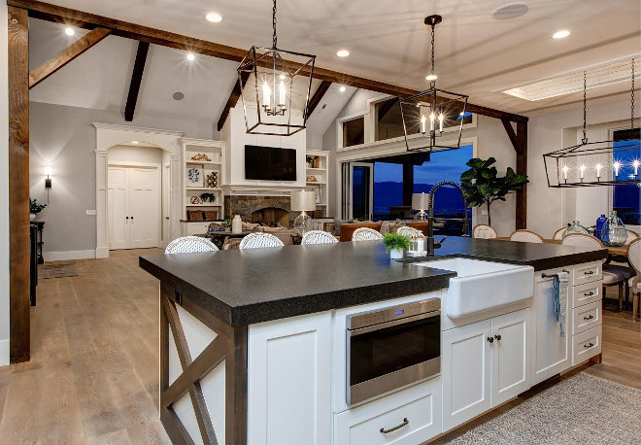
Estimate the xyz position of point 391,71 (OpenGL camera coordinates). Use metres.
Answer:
(0.87, 1.84, -4.90)

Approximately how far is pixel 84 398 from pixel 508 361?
8.45 feet

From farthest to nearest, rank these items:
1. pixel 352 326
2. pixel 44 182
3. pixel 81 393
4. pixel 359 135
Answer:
pixel 359 135, pixel 44 182, pixel 81 393, pixel 352 326

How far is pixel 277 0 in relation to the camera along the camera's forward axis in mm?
3102

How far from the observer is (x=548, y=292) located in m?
2.58

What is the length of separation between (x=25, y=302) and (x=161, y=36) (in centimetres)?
256

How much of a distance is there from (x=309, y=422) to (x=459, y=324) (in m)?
0.92

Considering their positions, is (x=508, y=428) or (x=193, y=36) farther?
(x=193, y=36)

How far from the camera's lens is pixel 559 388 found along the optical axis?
270 centimetres

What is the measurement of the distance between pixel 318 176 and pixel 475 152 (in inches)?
187

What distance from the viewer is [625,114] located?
610cm

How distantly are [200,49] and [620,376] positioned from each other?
4.51 metres

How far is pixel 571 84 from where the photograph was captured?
17.8 ft

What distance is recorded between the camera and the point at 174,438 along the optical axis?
2.01 metres

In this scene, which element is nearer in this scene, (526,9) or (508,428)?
(508,428)

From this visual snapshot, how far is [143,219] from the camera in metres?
10.8

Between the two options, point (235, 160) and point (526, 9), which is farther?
point (235, 160)

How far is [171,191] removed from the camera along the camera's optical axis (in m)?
9.56

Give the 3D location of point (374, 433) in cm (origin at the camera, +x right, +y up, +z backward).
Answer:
(22, -88, -168)

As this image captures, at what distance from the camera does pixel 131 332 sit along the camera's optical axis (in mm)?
3795

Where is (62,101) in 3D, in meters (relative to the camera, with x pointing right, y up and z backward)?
(-5.34, 2.50, -8.32)

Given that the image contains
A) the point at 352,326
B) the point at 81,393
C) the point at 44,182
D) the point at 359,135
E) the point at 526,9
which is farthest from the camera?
the point at 359,135

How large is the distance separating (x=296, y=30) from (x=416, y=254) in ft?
7.97
